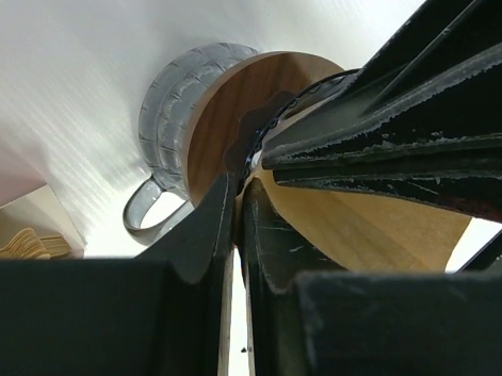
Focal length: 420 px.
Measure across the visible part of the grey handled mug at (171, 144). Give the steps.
Physical size ≈ 14.0 cm
Edges: (133, 237), (214, 43)
Apparent size = √((214 − 133)² + (237 − 43)²) = 210 px
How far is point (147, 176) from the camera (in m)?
0.284
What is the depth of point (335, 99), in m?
0.123
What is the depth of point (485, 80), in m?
0.068
